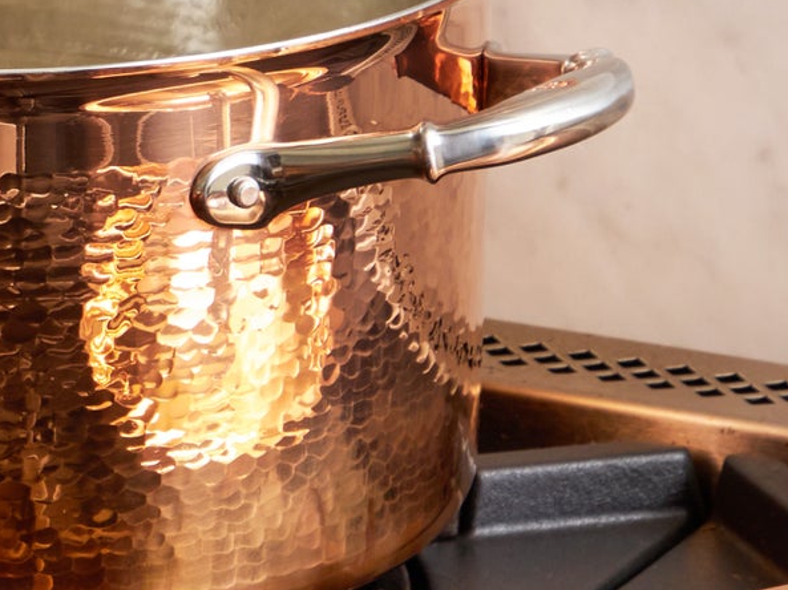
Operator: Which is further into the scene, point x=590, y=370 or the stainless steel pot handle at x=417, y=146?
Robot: point x=590, y=370
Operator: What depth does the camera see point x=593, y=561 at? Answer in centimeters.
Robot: 110 centimeters
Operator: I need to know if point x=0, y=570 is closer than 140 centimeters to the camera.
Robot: yes
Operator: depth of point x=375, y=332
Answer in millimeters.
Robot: 975 millimeters
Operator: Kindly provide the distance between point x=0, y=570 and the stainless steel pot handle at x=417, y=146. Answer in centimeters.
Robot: 15 centimeters
